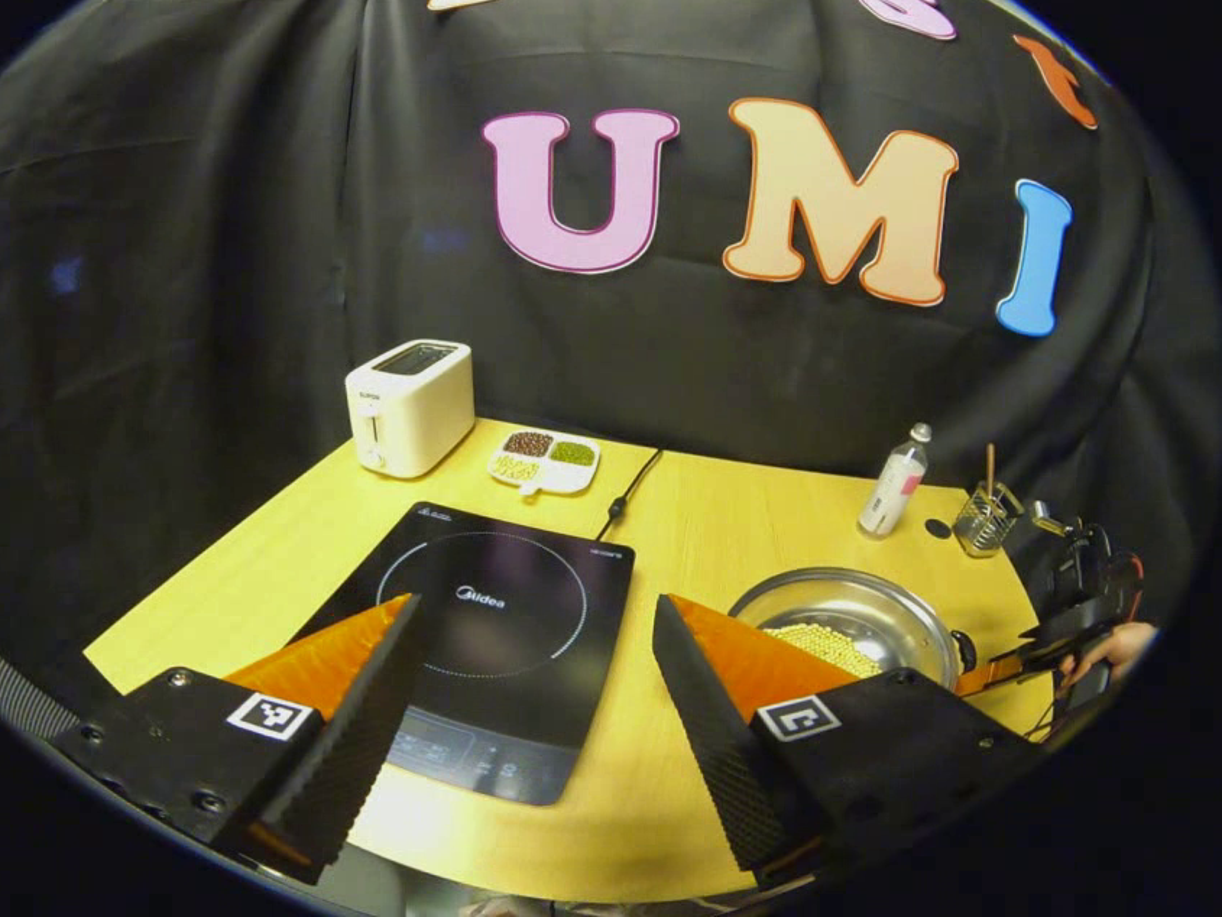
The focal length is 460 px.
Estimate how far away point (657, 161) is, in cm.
53.9
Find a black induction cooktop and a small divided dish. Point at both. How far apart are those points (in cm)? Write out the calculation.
Black induction cooktop: pixel (519, 586), depth ≈ 40.6 cm
Small divided dish: pixel (545, 459), depth ≈ 68.5 cm
Difference across the image ≈ 10.5 cm
Depth difference = 68.5 − 40.6 = 27.9 cm
Straight-line distance = √(difference across the image² + depth difference²) = √(10.5² + 27.9²) = 29.8 cm
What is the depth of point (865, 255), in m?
0.50
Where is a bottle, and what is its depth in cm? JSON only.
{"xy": [906, 466], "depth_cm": 44.8}
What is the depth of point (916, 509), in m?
0.55
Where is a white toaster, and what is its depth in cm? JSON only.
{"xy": [409, 386], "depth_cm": 59.4}
